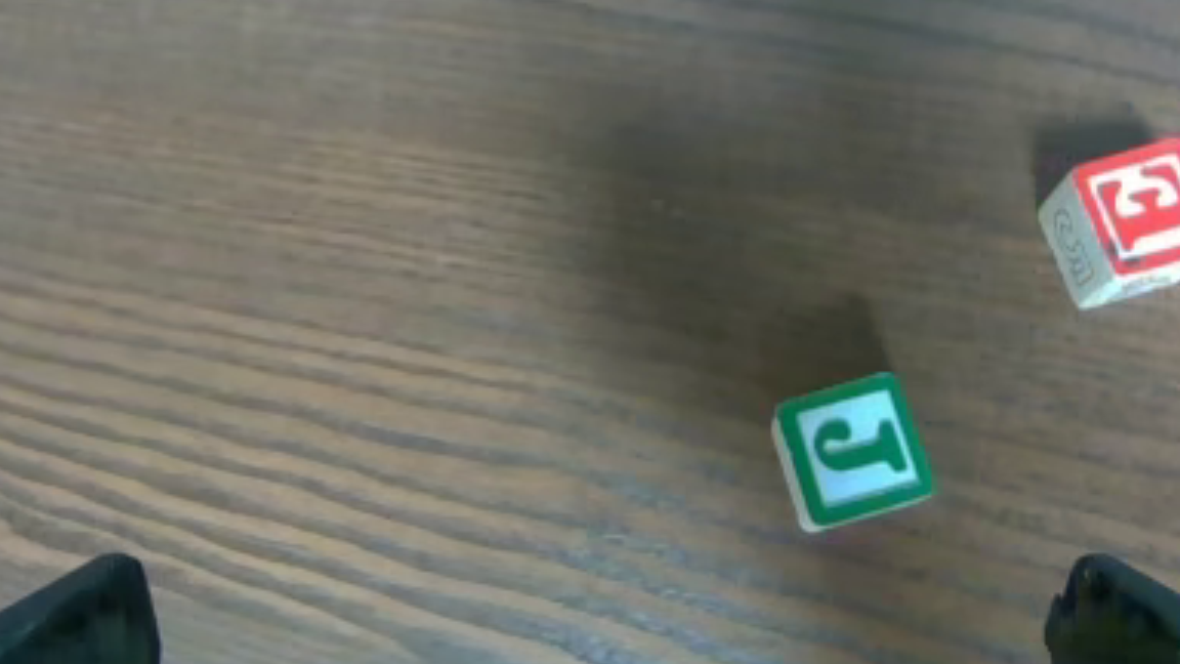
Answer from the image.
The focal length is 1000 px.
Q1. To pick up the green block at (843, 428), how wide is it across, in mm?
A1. ~32 mm

